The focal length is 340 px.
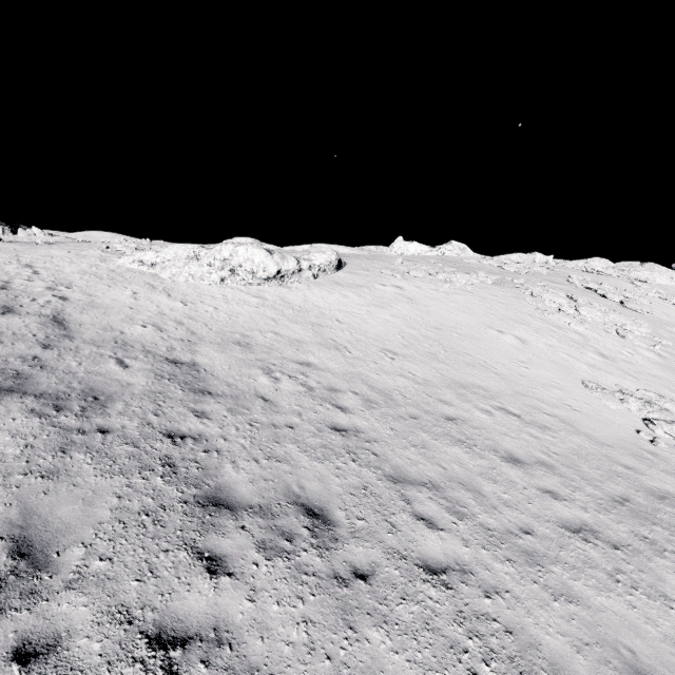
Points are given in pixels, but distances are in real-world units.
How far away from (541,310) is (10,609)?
1060 inches

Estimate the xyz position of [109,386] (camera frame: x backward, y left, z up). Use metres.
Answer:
(-8.82, 5.97, -1.28)

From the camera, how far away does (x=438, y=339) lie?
17.8 m

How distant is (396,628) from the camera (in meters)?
4.76

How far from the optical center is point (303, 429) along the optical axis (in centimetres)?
895

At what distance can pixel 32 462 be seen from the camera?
19.4 feet

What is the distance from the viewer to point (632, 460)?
10984 mm

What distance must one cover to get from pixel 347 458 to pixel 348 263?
23.5 metres

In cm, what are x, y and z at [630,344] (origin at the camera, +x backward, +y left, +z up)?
(-2106, -1827, -43)

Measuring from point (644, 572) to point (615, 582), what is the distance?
1.09 meters

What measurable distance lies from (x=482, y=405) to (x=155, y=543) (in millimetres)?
11058

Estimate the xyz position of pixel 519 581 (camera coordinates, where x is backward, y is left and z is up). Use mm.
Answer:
(-5992, -3230, -4335)

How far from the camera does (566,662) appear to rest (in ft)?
15.9

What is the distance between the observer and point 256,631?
4.28 m

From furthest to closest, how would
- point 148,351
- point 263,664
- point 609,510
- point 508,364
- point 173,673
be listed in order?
1. point 508,364
2. point 148,351
3. point 609,510
4. point 263,664
5. point 173,673

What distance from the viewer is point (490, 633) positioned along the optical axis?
16.4 feet

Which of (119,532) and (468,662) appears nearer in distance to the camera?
(468,662)

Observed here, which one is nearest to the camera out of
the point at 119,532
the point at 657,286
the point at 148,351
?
the point at 119,532

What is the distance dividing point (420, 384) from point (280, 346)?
5884mm

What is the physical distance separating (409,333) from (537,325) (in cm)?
953

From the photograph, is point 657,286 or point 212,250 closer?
point 212,250

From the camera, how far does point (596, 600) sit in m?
6.00
